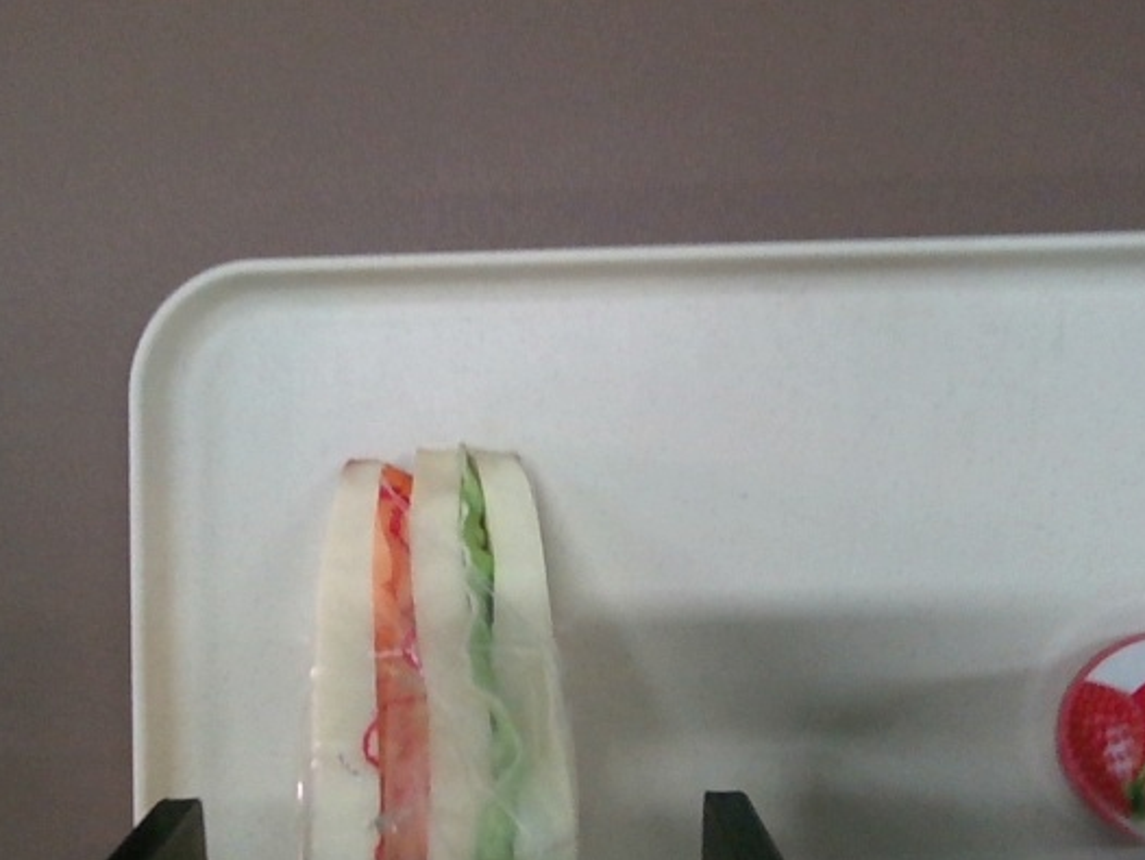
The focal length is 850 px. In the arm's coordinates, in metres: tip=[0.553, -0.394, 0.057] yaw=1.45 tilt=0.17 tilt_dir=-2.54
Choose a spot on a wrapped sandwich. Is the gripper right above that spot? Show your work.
Wrapped sandwich: pixel (440, 726)
Going straight down, the gripper lands at: (448, 768)
Gap right in the image: about 0.001 m
Gap up in the image: about 0.012 m
Image right, in the arm's axes = (cos(yaw), sin(yaw)) = (cos(1.45), sin(1.45)) = (0.121, 0.993)
Image up, in the arm's axes = (-sin(yaw), cos(yaw)) = (-0.993, 0.121)
Move = gap right * image right + gap up * image up = 0.001 * (0.121, 0.993) + 0.012 * (-0.993, 0.121) = (-0.012, 0.002) m
New position = tip + move = (0.553, -0.394) + (-0.012, 0.002) = (0.541, -0.392) m
Distance to move = sqrt((-0.012)^2 + 0.002^2) = 0.012 m
Lined up (within 0.02 m)? 0.012 < 0.02, so yes
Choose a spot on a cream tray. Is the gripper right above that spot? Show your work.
Cream tray: pixel (854, 443)
Going straight down, the gripper lands at: (448, 768)
Gap right in the image: about 0.092 m
Gap up in the image: about 0.064 m
Image right, in the arm's axes = (cos(yaw), sin(yaw)) = (cos(1.45), sin(1.45)) = (0.121, 0.993)
Image up, in the arm's axes = (-sin(yaw), cos(yaw)) = (-0.993, 0.121)
Move = gap right * image right + gap up * image up = 0.092 * (0.121, 0.993) + 0.064 * (-0.993, 0.121) = (-0.052, 0.099) m
New position = tip + move = (0.553, -0.394) + (-0.052, 0.099) = (0.501, -0.295) m
Distance to move = sqrt((-0.052)^2 + 0.099^2) = 0.112 m
Lined up (within 0.02 m)? 0.112 >= 0.02, so no
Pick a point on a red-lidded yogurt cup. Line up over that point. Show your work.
Red-lidded yogurt cup: pixel (1137, 736)
Going straight down, the gripper lands at: (448, 768)
Gap right in the image: about 0.142 m
Gap up in the image: about -0.001 m
Image right, in the arm's axes = (cos(yaw), sin(yaw)) = (cos(1.45), sin(1.45)) = (0.121, 0.993)
Image up, in the arm's axes = (-sin(yaw), cos(yaw)) = (-0.993, 0.121)
Move = gap right * image right + gap up * image up = 0.142 * (0.121, 0.993) + (-0.001) * (-0.993, 0.121) = (0.018, 0.141) m
New position = tip + move = (0.553, -0.394) + (0.018, 0.141) = (0.571, -0.253) m
Distance to move = sqrt(0.018^2 + 0.141^2) = 0.142 m
Lined up before moving (within 0.02 m)? 0.142 >= 0.02, so no
